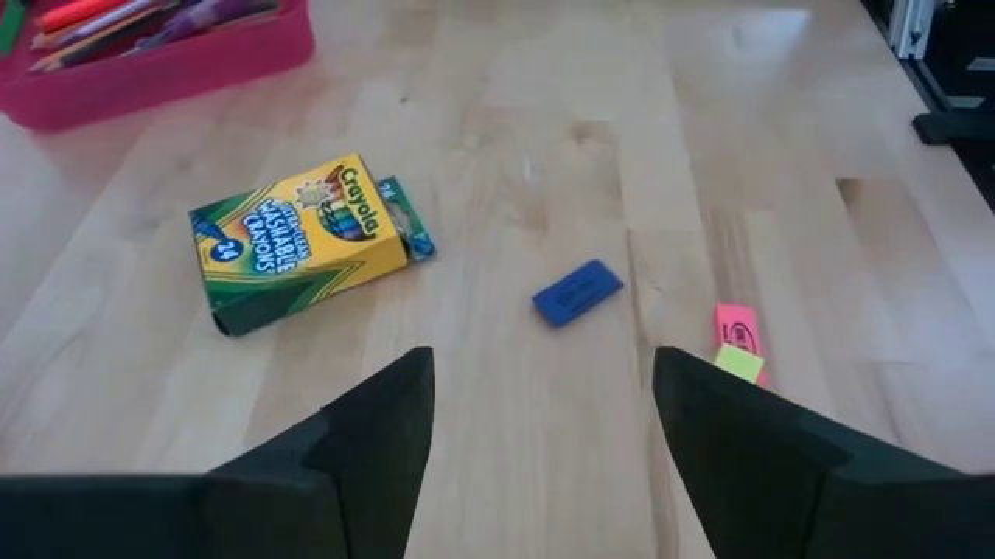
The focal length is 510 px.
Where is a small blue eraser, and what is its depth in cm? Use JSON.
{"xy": [585, 288], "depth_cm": 27.2}
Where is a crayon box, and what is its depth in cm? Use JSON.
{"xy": [308, 235], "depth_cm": 26.5}
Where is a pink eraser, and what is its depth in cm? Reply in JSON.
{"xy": [737, 331], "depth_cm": 25.7}
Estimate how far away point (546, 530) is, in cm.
21.2
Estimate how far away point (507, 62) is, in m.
0.392
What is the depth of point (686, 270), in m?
0.286
